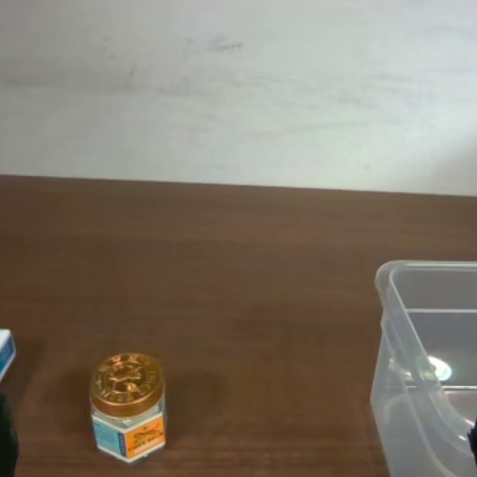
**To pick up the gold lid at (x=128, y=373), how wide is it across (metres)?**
0.04

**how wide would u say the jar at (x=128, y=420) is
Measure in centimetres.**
4

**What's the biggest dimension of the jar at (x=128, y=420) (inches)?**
2

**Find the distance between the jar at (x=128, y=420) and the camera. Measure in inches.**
10

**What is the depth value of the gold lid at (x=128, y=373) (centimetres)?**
26

